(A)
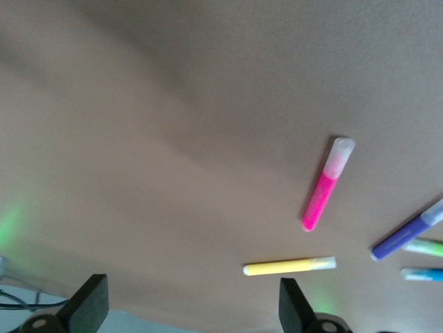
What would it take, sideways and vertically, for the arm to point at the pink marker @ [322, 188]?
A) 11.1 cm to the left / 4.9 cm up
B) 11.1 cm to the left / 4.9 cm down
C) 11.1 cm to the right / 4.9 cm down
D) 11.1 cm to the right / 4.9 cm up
D
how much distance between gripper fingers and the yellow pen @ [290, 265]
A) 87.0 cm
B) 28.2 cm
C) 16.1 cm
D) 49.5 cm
B
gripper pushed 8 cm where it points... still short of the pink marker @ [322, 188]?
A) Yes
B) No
A
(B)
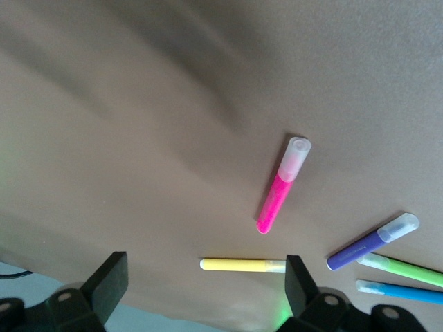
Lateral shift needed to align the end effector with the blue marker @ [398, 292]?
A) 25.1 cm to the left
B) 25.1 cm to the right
B
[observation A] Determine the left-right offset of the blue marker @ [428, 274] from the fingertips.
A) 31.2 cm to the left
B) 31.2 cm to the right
B
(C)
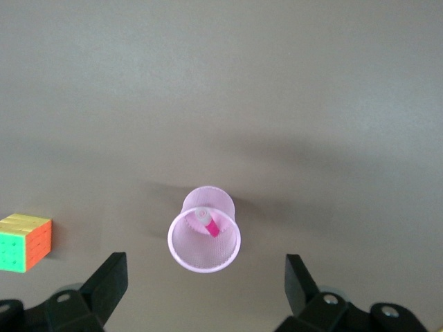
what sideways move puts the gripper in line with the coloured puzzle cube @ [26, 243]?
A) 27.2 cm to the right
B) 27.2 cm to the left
B
